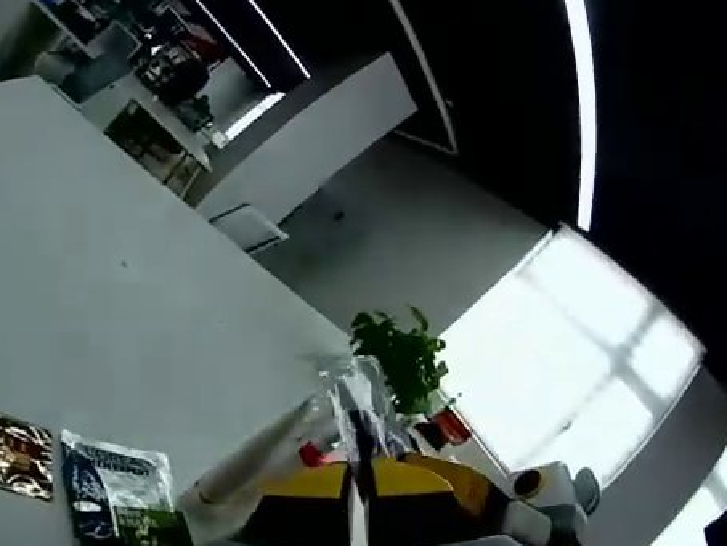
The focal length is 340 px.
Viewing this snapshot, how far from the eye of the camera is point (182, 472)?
0.263 metres

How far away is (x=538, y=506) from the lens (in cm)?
16.9

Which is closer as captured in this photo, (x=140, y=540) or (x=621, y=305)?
(x=140, y=540)

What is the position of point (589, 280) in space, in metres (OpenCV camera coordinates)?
(1.875, 0.015, 2.362)

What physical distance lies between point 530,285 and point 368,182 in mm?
2114

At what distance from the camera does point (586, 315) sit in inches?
88.45

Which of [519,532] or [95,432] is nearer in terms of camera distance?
[519,532]

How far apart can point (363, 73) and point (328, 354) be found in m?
2.581

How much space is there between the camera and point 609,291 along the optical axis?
2.242 meters

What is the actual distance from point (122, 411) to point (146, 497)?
0.096 m

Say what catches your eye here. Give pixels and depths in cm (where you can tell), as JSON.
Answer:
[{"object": "white table", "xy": [24, 275]}, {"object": "clear-capped bottles", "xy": [358, 400]}, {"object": "small brown sachet", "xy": [18, 453]}, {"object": "dark green sachet", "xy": [121, 508], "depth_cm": 16.7}, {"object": "potted plant", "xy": [402, 352], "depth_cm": 102.4}, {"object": "cream tube", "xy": [252, 460], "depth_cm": 22.7}]

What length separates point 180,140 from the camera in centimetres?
205.1

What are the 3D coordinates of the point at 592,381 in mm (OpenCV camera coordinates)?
(1706, 749, 1990)

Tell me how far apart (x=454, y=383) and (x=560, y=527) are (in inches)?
96.28

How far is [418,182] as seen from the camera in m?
3.548

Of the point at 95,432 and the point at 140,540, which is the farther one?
the point at 95,432

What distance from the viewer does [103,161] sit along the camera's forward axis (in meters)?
0.611

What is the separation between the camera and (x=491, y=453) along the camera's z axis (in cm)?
203.3
